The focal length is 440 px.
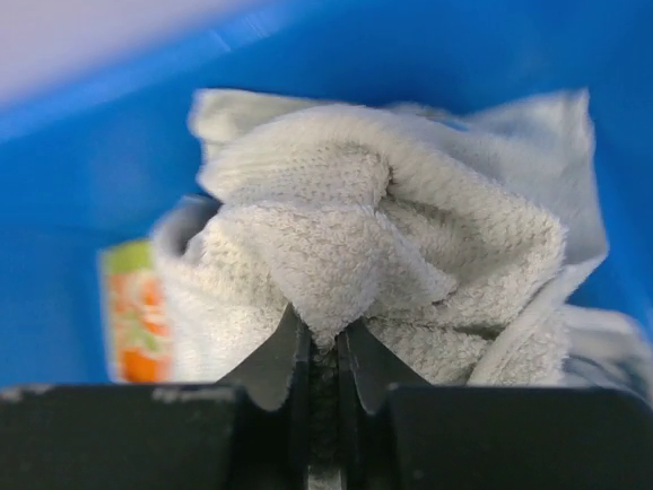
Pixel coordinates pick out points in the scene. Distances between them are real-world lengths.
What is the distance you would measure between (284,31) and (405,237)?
95 millimetres

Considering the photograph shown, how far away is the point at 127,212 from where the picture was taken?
26.7 cm

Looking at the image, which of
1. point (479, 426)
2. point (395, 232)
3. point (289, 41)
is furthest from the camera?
point (289, 41)

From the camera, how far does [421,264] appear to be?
0.129m

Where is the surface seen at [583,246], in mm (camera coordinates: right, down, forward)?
(139, 1, 237)

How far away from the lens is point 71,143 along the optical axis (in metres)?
0.196

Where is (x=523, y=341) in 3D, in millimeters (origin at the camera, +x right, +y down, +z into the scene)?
(59, 29, 130)

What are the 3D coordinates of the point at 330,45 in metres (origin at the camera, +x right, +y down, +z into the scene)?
(0.002, -0.083, 0.184)

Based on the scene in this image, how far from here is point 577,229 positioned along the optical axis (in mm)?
239

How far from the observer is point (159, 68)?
17.1cm

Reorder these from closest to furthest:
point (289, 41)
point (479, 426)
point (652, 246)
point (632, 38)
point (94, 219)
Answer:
point (479, 426), point (289, 41), point (632, 38), point (652, 246), point (94, 219)

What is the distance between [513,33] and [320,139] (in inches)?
5.19

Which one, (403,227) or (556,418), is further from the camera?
(403,227)

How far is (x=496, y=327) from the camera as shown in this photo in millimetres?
134

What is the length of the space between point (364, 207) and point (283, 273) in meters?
0.030

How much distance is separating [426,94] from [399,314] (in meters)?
0.151

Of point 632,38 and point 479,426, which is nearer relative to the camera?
point 479,426

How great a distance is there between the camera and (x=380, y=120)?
14.4 centimetres

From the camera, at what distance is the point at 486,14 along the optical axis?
0.192 metres

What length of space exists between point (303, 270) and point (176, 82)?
11.0 centimetres

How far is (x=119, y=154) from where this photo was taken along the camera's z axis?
21.3 centimetres

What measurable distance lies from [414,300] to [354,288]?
2.3cm
